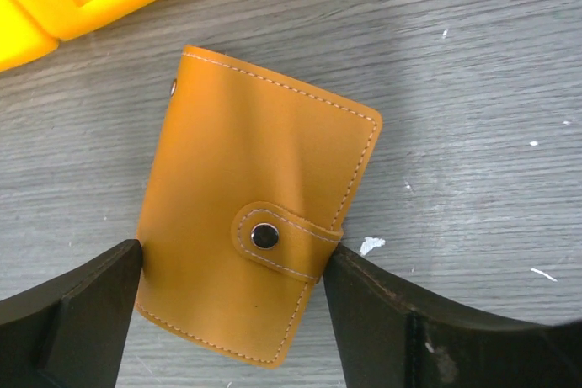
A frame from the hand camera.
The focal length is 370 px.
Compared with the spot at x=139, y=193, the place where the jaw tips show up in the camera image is lower.
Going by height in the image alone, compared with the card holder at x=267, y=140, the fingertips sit lower.
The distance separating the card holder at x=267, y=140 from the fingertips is 5 cm.
